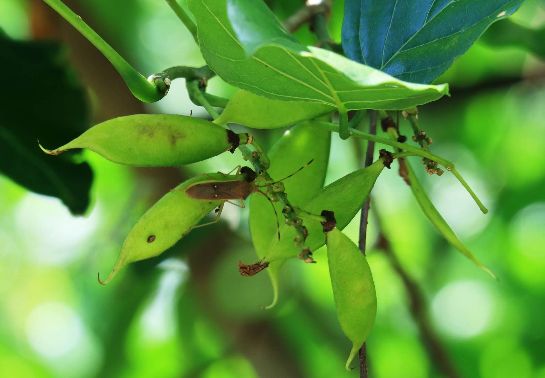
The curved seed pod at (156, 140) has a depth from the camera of 17.2 cm.
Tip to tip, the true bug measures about 3.7 cm.
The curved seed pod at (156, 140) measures 1.3 cm across.
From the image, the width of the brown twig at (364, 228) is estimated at 0.2 cm.
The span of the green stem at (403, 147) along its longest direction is 5.3 cm.
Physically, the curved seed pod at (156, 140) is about 5.1 cm in length.
